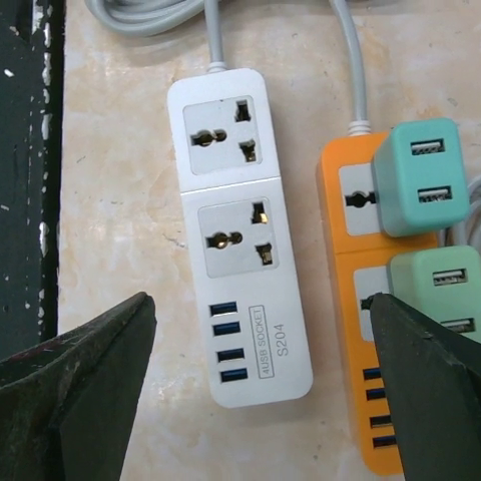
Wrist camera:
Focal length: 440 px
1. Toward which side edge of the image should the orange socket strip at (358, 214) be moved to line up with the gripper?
Left
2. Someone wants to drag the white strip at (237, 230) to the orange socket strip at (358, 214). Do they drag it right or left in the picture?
Right
